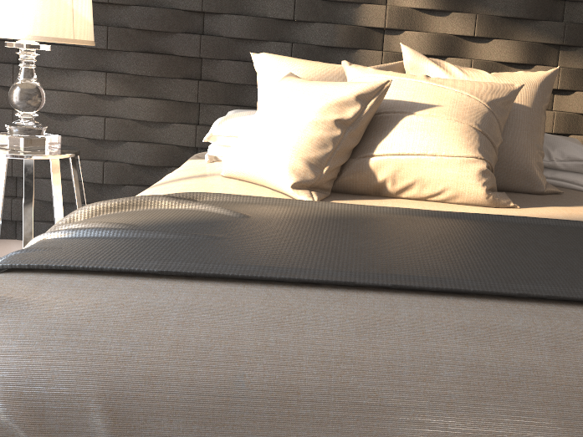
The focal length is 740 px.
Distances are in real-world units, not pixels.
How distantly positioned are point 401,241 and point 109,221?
0.70m

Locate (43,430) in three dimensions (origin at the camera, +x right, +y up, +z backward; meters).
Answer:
(-0.39, -0.34, -1.26)

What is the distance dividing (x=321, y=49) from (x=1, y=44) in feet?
4.58

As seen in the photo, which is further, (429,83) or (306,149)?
(429,83)

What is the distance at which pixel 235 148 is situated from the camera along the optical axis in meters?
2.39

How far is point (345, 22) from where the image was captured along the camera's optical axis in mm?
3223

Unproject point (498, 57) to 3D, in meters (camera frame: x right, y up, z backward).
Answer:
(0.92, 0.72, -3.17)

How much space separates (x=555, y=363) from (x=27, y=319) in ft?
3.03

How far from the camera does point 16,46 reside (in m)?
2.81

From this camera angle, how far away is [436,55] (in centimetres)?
318

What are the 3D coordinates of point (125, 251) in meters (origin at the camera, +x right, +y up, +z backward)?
(-0.33, -0.07, -1.56)

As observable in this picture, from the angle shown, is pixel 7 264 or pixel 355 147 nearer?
pixel 7 264

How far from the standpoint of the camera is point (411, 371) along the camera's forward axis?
1.25 metres

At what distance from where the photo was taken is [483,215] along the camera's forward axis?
6.47ft

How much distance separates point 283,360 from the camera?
1.27 meters

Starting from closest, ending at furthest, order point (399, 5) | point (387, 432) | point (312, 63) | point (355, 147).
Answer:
point (387, 432), point (355, 147), point (312, 63), point (399, 5)

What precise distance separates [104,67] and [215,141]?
793 millimetres

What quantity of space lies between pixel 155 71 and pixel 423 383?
2.40m

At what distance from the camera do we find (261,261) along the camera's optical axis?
1516 millimetres

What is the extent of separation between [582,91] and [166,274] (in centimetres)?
240

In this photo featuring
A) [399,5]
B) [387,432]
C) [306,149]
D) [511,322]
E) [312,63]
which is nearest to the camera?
[387,432]

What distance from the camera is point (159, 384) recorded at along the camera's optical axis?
49.7 inches

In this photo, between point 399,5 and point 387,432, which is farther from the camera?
point 399,5
